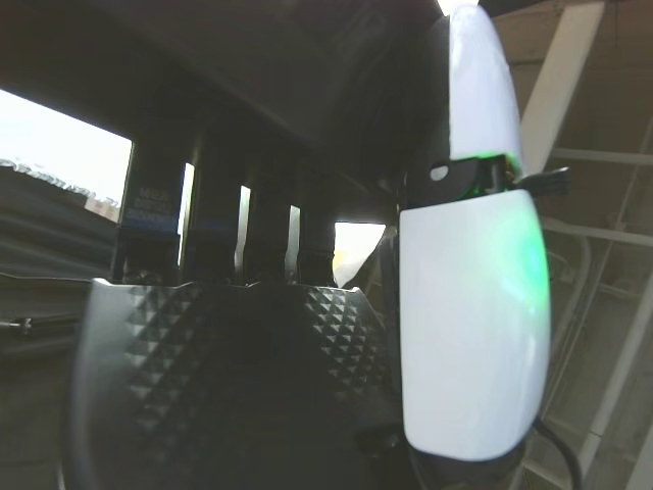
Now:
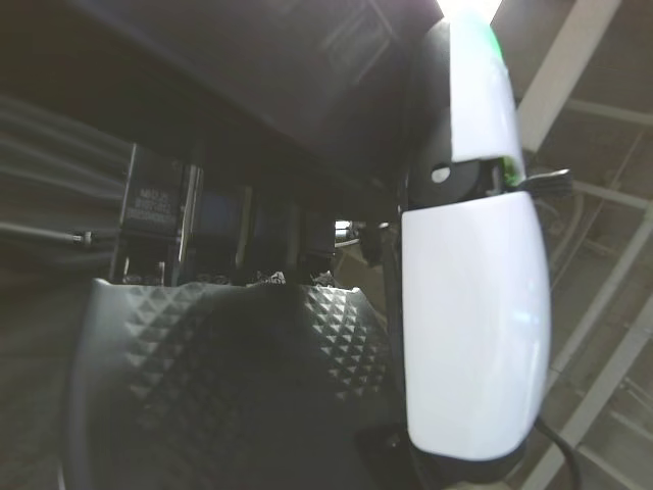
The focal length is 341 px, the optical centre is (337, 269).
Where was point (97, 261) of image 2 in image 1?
[46, 348]
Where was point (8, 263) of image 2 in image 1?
out of view
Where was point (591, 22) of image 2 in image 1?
[563, 78]
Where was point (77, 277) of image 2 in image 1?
[18, 366]
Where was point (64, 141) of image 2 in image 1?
[27, 225]
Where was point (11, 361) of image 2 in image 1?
out of view
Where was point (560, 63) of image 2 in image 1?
[540, 117]
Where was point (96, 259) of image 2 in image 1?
[45, 346]
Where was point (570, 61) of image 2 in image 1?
[550, 114]
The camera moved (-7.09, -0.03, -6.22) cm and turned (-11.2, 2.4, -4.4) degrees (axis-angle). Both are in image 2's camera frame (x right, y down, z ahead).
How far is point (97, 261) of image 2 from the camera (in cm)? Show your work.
Same point in image 1: (46, 348)
Lens distortion: too large to triangulate
Estimated depth: about 55.9 cm
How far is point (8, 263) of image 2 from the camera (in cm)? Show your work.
Same point in image 1: out of view, so can't triangulate
Estimated depth: about 45.4 cm
